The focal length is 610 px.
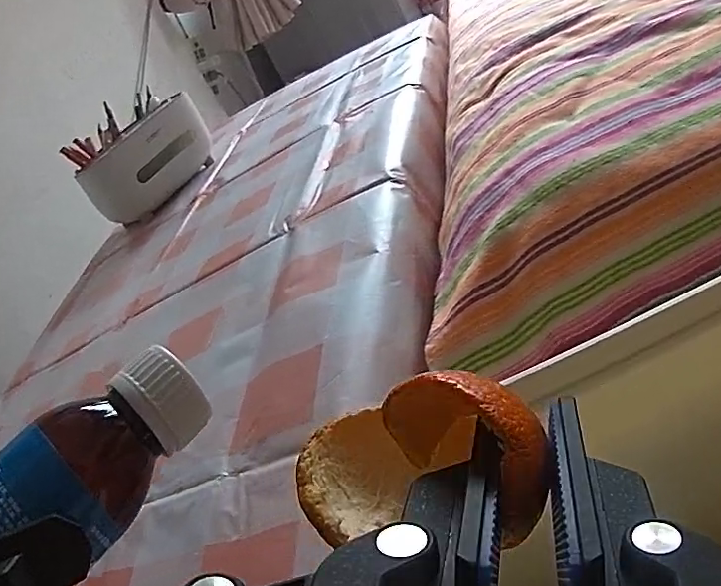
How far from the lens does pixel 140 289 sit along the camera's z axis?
2.049 feet

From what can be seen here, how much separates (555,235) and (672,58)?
18.0 centimetres

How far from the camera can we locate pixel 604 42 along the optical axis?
1.442 feet

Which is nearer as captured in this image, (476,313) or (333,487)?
(333,487)

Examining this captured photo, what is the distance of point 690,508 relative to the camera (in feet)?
0.766

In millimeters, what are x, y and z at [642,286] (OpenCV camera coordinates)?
(144, -3, 291)

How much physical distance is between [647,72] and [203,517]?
382mm

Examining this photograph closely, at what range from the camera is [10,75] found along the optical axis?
1047 mm

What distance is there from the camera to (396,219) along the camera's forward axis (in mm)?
422

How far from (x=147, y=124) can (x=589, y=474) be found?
847 mm

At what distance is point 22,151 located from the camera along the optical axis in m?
1.044

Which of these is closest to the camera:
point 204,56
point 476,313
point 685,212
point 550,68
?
point 685,212

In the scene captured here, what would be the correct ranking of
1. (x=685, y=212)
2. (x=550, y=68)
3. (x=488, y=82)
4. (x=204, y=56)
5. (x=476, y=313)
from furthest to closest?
(x=204, y=56) → (x=488, y=82) → (x=550, y=68) → (x=476, y=313) → (x=685, y=212)

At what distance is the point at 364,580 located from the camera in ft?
0.235

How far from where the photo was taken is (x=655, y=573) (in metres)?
0.067

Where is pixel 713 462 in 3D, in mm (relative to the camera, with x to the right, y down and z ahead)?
(144, 74, 218)

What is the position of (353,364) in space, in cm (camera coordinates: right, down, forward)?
(-0.4, 3.5, 30.3)

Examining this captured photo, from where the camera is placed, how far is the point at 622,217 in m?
0.289

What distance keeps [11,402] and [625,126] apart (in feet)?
2.192

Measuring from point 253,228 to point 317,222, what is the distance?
4.16 inches

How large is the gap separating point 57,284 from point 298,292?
2.758 ft

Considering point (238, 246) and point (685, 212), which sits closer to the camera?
point (685, 212)

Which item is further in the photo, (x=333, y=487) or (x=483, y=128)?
(x=483, y=128)
